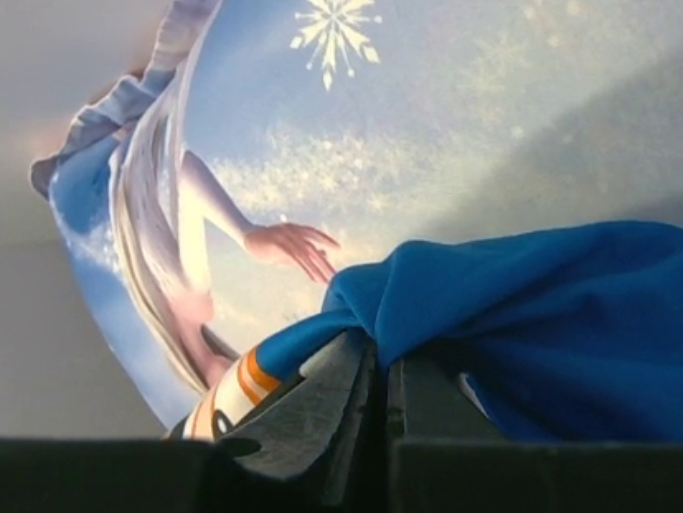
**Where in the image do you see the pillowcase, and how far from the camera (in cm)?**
(517, 50), 14.5 centimeters

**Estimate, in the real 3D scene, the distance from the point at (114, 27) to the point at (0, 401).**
59.6 centimeters.

